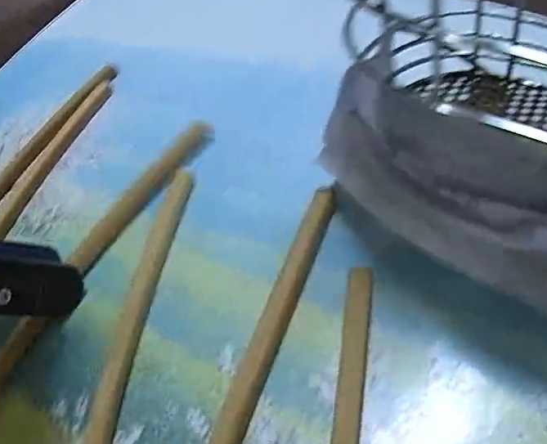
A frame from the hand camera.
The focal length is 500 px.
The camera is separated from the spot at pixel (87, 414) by 13.4 cm.
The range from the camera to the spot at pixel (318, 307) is 13.8 cm.
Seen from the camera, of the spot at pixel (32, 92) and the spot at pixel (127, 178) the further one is the spot at pixel (32, 92).
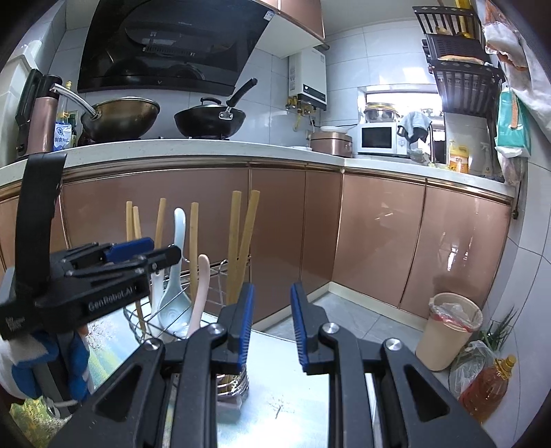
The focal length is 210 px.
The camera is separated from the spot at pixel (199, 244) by 60.1 cm.
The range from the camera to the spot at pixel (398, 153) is 117.5 cm.
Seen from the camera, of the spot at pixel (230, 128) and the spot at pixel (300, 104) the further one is the spot at pixel (300, 104).
